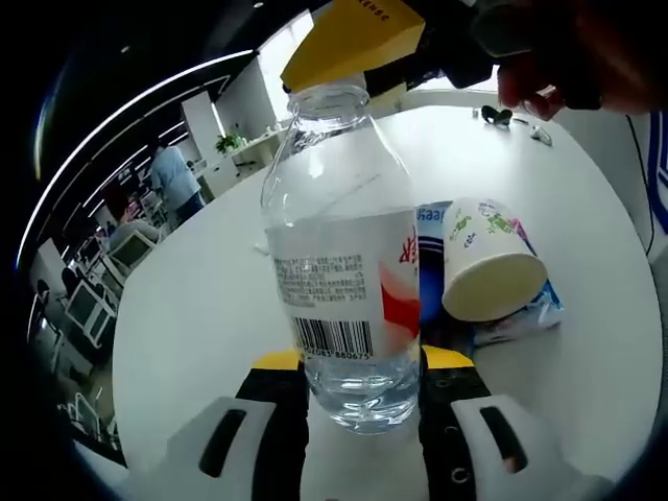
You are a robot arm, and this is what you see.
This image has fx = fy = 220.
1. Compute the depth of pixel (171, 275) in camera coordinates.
Roughly 14.4 in.
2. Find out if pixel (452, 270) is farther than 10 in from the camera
Nope.
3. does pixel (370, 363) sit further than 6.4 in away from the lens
Nope.
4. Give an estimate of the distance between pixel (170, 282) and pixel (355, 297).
Roughly 18.8 in.
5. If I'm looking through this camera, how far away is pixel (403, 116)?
Roughly 41.8 in.
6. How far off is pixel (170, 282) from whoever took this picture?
Roughly 13.5 in.
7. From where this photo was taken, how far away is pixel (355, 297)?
Roughly 2.7 in.
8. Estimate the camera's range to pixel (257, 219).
Roughly 16.7 in.
